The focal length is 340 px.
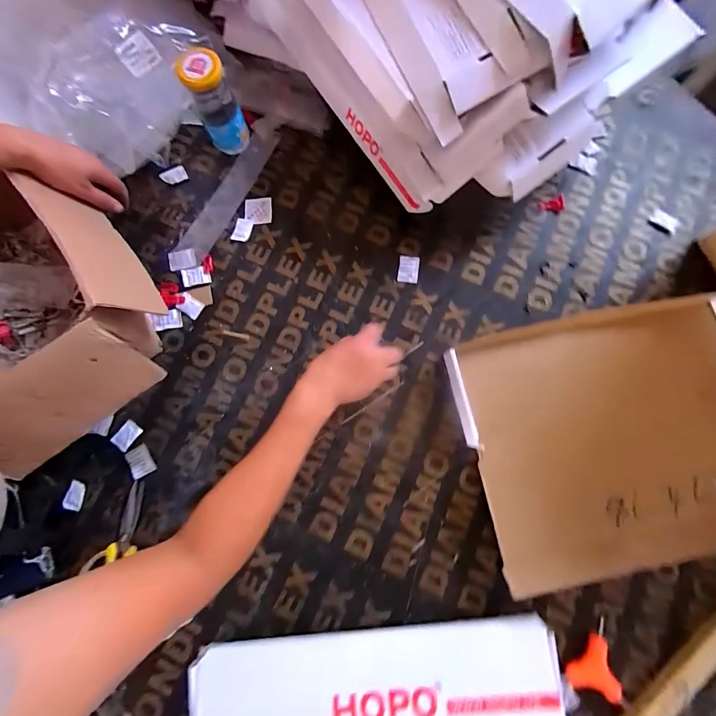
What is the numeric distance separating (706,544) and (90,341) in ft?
2.525

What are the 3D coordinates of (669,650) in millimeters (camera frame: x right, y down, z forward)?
(390, 367, 427)

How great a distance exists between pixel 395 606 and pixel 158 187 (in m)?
0.719

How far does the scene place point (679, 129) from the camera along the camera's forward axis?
1.845 feet

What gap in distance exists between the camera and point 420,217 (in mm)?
533

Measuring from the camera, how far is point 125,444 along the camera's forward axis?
483 mm

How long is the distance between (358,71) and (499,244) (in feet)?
0.998

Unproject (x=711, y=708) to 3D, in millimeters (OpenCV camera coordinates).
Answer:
(417, 414, 403)

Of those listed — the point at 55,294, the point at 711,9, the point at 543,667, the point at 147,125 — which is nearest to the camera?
the point at 543,667

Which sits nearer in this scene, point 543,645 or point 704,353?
point 543,645

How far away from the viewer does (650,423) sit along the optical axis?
476 mm

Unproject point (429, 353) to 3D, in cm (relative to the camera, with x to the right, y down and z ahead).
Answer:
(10.4, -0.7, 49.4)

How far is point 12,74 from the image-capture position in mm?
517

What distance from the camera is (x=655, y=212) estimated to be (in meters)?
0.539

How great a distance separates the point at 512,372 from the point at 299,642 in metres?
0.443

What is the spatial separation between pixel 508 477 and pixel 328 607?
29.1 centimetres

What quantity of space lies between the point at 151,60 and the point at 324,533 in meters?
0.704

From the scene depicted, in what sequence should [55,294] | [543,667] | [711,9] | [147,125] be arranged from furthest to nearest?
1. [711,9]
2. [147,125]
3. [55,294]
4. [543,667]

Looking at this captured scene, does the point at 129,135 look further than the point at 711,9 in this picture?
No

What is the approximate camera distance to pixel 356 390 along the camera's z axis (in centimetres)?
41.7

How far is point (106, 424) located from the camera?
0.483 m

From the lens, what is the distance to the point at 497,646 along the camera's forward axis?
0.393 m

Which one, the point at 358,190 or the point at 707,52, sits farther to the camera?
the point at 707,52
